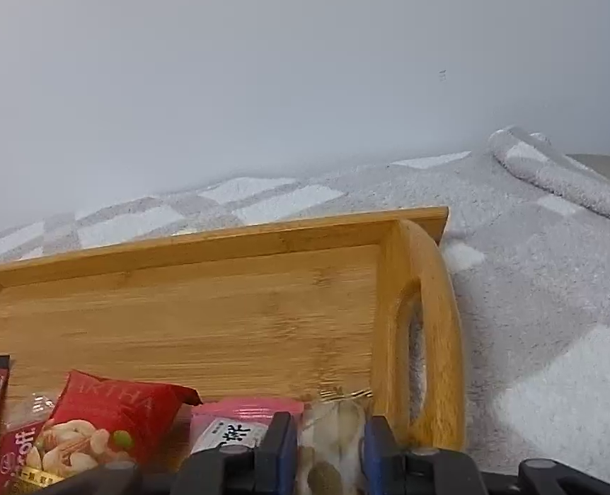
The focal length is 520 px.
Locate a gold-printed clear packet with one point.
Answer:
(332, 472)

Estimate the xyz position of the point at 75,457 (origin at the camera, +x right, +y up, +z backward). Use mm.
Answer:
(-81, -71, -161)

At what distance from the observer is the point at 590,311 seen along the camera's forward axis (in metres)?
0.240

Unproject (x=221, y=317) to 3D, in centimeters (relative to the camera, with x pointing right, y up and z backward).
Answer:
(-4.5, -3.7, -28.0)

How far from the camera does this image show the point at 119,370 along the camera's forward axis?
255 mm

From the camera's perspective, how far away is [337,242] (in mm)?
316

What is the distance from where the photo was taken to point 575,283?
264 millimetres

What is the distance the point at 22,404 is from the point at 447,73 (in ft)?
1.508

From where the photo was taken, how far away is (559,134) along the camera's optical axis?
503 millimetres

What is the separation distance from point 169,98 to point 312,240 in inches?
11.93

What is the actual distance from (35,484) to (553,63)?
1.765 ft

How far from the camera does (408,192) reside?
0.422m

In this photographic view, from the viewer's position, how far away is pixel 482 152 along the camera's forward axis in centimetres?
48.7

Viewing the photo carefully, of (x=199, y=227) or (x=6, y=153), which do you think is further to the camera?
(x=6, y=153)

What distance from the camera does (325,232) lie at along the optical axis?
0.315 meters

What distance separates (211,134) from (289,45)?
126 millimetres

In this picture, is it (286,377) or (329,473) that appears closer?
(329,473)

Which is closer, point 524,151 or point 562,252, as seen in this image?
point 562,252
